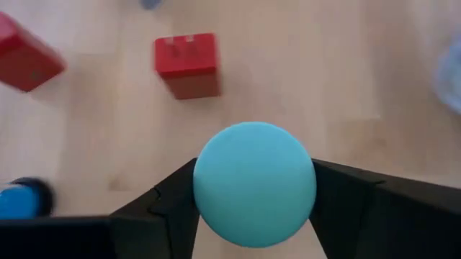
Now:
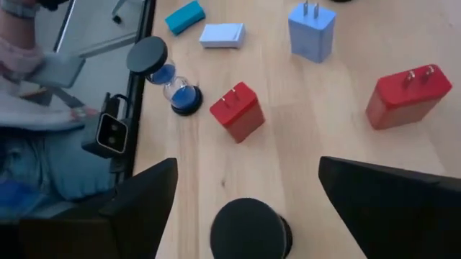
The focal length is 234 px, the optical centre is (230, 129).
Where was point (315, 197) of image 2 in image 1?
[90, 166]
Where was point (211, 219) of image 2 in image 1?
out of view
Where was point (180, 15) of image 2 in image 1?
out of view
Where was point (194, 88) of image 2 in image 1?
out of view
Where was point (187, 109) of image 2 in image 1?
out of view
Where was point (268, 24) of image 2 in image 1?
out of view
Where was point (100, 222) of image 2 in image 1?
on the gripper
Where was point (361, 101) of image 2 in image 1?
hidden
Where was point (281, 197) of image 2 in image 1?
[54, 163]
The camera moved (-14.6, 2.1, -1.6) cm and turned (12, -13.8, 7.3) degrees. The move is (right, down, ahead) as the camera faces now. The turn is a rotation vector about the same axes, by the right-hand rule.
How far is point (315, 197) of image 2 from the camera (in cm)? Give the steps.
Match in image 1: (90, 166)
Lens distortion: small
Without the rotation = (90, 166) rotated by (-12, 13.8, -7.3) degrees = (161, 226)
Shift in x = 161 − 315 = -154 px
Pixels from centre = 161 − 230 = -69 px
Depth = (focal length × move right − pixels from centre × move ahead) ÷ shift = (234 × (-14.6) − (-69) × (-1.6)) ÷ (-154) = (-3416.4 − 110.4) ÷ (-154) = -3526.8 ÷ (-154) = 22.9 cm
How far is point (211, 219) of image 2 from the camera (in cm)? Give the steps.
Match in image 1: out of view, so can't triangulate
Depth by eye ≈ 24.6 cm
